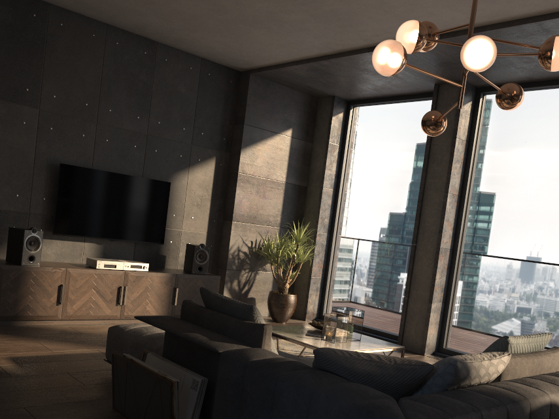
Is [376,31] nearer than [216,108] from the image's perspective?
Yes

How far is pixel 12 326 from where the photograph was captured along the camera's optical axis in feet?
17.0

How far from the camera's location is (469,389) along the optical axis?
246cm

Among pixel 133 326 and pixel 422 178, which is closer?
pixel 133 326

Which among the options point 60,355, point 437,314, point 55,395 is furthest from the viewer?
point 437,314

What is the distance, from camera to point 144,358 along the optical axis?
11.2 feet

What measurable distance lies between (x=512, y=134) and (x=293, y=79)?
264cm

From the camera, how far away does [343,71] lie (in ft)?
21.7

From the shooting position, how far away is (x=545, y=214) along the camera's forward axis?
5753mm

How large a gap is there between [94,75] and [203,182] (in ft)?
5.59

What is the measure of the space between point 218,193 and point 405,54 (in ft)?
14.3

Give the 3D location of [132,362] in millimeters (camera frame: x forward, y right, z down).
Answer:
(3123, -810, 840)

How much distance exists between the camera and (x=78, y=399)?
3422 mm

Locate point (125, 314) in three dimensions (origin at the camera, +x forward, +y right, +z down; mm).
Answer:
(5932, -1598, 1082)

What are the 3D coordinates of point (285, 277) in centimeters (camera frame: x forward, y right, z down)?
(733, 8, 87)

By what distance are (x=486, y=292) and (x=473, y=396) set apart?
406 centimetres

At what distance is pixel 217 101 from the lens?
23.6 feet

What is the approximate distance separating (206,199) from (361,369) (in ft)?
16.4

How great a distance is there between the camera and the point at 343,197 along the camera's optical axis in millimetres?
7826

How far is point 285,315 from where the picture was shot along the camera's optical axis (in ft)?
23.6

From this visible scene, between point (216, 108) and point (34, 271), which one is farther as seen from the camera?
point (216, 108)

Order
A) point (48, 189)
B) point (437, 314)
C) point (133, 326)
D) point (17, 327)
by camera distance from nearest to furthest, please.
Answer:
point (133, 326)
point (17, 327)
point (48, 189)
point (437, 314)

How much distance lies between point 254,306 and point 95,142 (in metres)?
3.88
